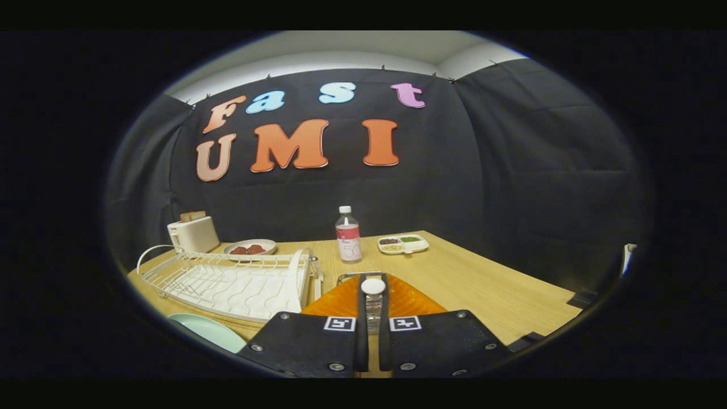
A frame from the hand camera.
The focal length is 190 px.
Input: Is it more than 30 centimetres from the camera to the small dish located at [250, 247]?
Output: yes
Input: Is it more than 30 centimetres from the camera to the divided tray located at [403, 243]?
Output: yes
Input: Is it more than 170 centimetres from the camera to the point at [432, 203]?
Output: no
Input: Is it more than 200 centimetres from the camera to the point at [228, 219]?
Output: no
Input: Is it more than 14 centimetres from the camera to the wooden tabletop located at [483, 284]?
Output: yes
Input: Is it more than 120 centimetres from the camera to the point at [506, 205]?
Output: no
